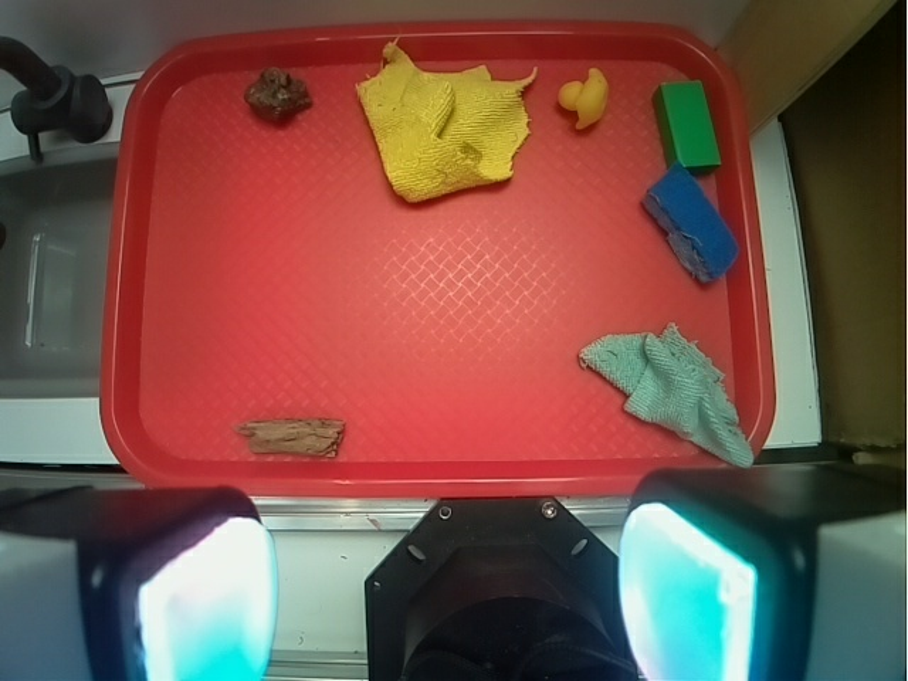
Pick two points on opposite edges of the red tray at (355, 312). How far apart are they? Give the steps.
True size: about 41.8 cm
Edges: (108, 264), (760, 256)
Size in pixels = sqrt((760 - 108)^2 + (264 - 256)^2) = 652 px
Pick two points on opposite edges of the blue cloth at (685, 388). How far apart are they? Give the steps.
True size: about 5.3 cm
Edges: (652, 422), (712, 362)
Size in pixels = sqrt((712 - 652)^2 + (422 - 362)^2) = 85 px
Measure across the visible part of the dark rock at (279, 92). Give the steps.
True size: about 3.9 cm
Edges: (252, 109), (302, 79)
Size in pixels = sqrt((302 - 252)^2 + (109 - 79)^2) = 58 px
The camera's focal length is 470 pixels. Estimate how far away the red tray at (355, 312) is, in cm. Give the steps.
Distance = focal length * true size / size in pixels = 470 * 41.8 / 652 = 30.1 cm
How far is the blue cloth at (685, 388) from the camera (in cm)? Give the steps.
Distance = focal length * true size / size in pixels = 470 * 5.3 / 85 = 29.3 cm
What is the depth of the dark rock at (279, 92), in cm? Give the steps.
Distance = focal length * true size / size in pixels = 470 * 3.9 / 58 = 31.6 cm
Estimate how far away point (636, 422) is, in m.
0.291
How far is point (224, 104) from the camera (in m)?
0.317
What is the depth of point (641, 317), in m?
0.298
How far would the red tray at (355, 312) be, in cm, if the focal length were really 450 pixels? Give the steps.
Distance = focal length * true size / size in pixels = 450 * 41.8 / 652 = 28.8 cm
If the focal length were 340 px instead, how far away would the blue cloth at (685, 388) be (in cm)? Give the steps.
Distance = focal length * true size / size in pixels = 340 * 5.3 / 85 = 21.2 cm
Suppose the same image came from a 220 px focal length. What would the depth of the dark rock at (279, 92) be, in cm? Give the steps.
Distance = focal length * true size / size in pixels = 220 * 3.9 / 58 = 14.8 cm
